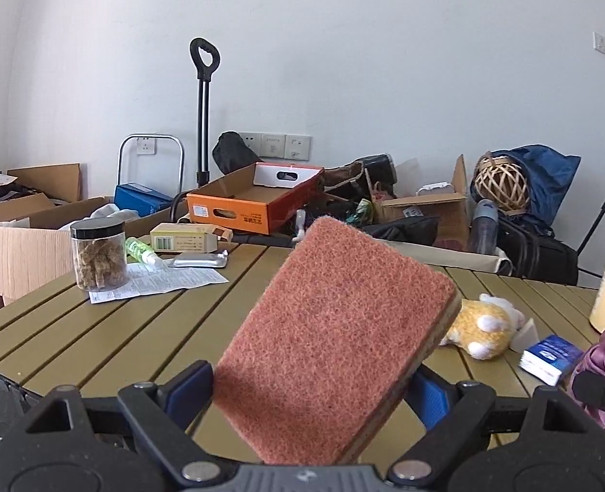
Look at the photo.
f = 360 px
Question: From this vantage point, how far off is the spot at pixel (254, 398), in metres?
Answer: around 0.128 metres

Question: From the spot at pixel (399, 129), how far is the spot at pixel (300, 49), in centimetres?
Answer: around 45.3 centimetres

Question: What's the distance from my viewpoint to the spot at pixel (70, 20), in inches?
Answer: around 46.2 inches

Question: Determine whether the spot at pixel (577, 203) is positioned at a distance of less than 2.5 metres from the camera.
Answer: yes

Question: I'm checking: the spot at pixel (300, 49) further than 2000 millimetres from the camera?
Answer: no

